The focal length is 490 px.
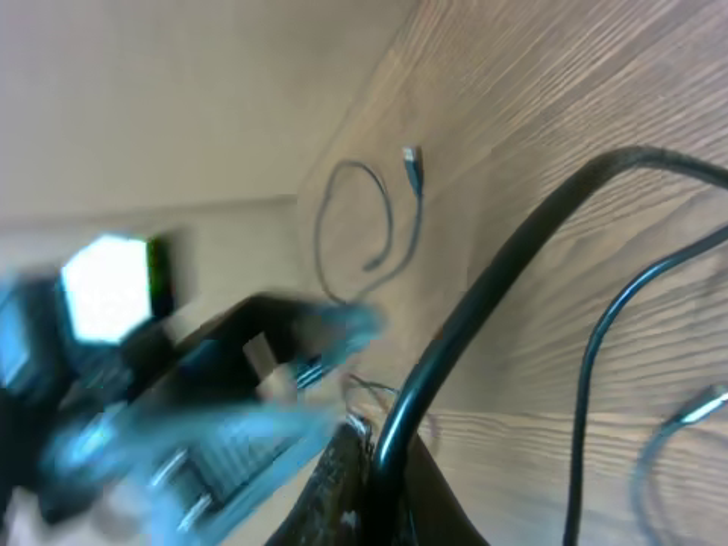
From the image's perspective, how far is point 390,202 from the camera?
565 mm

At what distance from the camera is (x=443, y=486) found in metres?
0.070

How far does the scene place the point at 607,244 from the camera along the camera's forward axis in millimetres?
303

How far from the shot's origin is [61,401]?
0.263 m

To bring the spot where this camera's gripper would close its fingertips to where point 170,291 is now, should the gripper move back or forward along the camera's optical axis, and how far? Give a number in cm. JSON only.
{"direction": "forward", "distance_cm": 13.6}

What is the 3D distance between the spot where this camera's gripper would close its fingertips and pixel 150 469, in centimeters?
13.4

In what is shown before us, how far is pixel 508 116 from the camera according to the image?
0.365m

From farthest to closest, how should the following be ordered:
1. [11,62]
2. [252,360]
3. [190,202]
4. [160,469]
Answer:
[190,202] → [11,62] → [252,360] → [160,469]

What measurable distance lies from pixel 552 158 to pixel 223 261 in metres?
0.682

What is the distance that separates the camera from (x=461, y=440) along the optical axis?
509 mm

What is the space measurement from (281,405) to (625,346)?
0.738 feet

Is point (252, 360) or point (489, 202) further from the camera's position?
point (489, 202)

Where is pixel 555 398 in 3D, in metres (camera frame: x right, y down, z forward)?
(0.147, 0.095, 0.368)

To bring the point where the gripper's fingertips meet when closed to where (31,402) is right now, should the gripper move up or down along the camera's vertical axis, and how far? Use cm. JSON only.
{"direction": "down", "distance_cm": 3.2}

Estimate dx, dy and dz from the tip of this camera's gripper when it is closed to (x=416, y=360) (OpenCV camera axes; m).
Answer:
(0.057, 0.067, 0.480)

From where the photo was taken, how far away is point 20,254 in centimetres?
78.1

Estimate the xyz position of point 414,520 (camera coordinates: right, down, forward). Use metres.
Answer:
(0.006, 0.031, 0.061)

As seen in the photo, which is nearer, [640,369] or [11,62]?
[640,369]

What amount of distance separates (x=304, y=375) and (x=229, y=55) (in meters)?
0.334

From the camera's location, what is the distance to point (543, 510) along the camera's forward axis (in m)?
0.404

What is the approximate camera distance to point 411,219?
526 millimetres

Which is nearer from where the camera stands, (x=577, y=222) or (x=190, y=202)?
(x=577, y=222)

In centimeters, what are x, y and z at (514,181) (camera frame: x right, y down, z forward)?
(11.6, -7.0, 37.1)

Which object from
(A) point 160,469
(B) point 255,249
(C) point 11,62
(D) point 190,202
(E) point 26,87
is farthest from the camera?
(B) point 255,249

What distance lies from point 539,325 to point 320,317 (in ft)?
0.594

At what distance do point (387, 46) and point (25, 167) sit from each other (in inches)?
18.21

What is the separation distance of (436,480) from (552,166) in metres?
0.306
